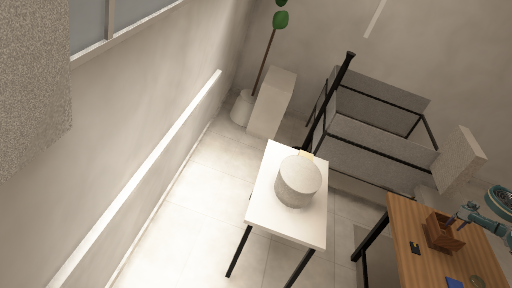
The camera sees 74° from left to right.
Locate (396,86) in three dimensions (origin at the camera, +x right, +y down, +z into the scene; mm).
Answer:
(1762, -721, 4233)

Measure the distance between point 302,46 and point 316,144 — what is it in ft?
4.79

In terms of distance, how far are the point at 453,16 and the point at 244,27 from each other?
230.2 centimetres

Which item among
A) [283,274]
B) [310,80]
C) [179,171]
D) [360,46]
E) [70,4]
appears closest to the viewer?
[70,4]

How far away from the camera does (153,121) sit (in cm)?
186.7

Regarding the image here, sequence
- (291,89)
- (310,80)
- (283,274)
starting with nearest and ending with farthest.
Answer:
1. (283,274)
2. (291,89)
3. (310,80)

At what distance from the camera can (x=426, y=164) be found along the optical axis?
3.18 meters

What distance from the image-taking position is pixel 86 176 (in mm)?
1302

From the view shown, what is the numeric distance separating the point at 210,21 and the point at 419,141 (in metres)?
3.51

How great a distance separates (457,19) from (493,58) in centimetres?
64.7

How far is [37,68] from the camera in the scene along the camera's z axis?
2.375ft

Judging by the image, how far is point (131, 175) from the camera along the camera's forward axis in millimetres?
1835

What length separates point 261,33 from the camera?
4200mm

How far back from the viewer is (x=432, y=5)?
144.50 inches

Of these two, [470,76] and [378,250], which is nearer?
[378,250]

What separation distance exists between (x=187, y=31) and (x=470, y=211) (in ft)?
6.50

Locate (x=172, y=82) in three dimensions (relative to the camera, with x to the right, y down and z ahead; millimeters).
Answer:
(-482, -355, 1948)

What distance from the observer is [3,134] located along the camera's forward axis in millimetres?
697

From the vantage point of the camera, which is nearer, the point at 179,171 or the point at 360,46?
the point at 179,171

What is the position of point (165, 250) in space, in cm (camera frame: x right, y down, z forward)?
(-69.2, 81.5, 258.2)

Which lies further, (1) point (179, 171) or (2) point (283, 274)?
(1) point (179, 171)

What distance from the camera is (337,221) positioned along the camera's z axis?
11.116 feet

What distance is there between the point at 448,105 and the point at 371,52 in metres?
1.21
